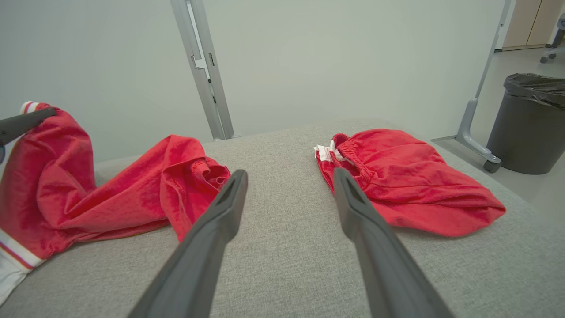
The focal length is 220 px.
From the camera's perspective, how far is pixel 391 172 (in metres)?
0.231

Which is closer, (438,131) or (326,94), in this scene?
(326,94)

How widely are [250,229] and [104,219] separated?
0.508 feet

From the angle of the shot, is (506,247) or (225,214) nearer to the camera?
(225,214)

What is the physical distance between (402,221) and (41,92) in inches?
36.08

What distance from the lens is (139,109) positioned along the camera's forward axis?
0.659 m

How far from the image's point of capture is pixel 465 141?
2.999ft

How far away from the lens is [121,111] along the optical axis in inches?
25.62

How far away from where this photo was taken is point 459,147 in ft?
3.181

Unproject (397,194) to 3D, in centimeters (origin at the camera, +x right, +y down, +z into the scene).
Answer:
(12.0, 3.8, 22.5)

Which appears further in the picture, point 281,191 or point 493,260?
point 281,191

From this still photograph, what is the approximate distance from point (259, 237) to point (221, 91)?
56.8 centimetres

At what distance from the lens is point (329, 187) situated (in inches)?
11.01

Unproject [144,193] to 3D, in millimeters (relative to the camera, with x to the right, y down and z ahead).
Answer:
(-147, 38, 231)

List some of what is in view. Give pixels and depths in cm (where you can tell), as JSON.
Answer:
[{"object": "dark bin", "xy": [527, 123]}, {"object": "garment", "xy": [133, 199], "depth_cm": 22.9}]

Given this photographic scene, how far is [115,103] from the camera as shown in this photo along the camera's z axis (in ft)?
2.095

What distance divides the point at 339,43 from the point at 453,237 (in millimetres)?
641

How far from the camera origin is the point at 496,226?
0.215 m
